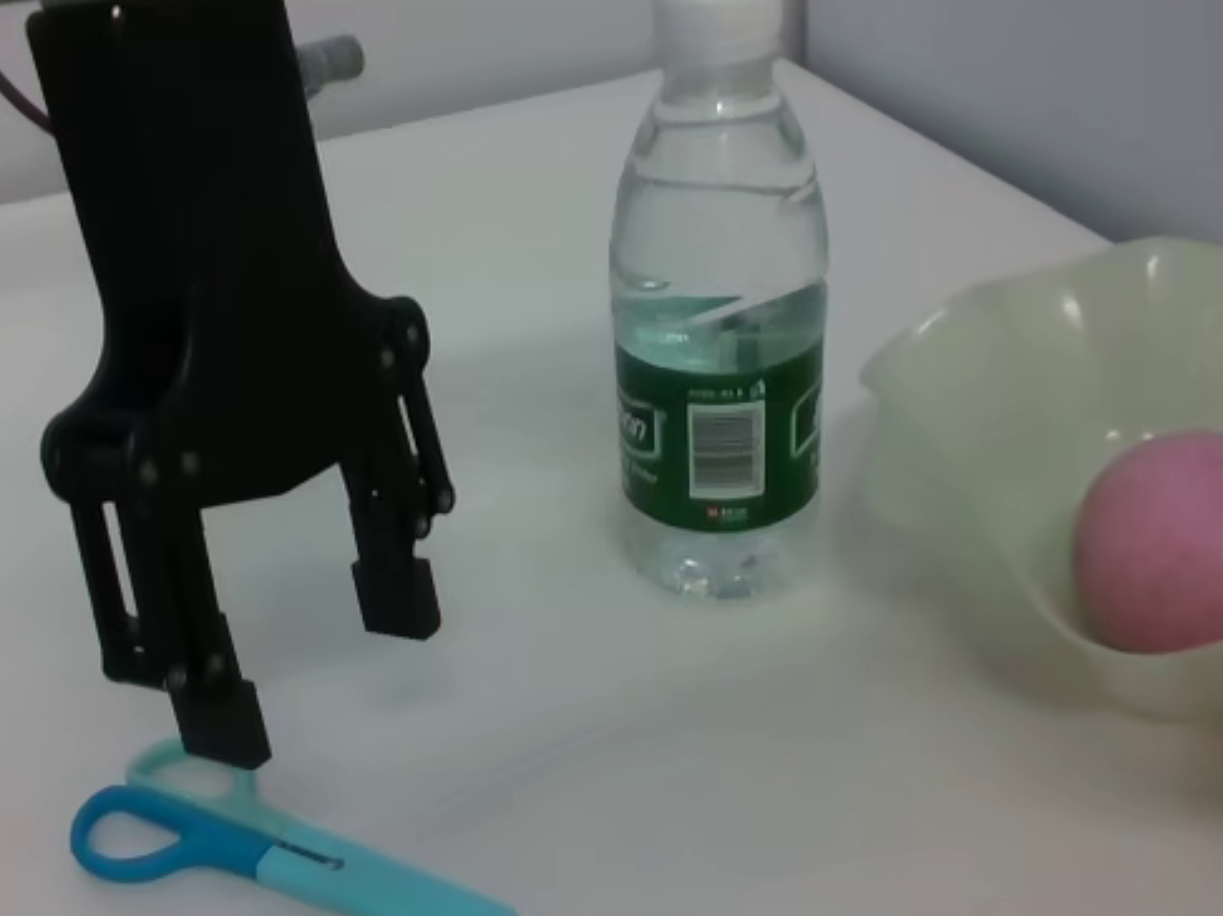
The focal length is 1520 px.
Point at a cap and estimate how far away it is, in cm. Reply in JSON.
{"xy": [720, 13], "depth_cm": 37.4}
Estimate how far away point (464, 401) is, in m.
0.577
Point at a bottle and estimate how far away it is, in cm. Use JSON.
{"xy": [715, 262], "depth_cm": 40.3}
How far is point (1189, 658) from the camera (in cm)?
34.5
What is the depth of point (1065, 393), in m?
0.495
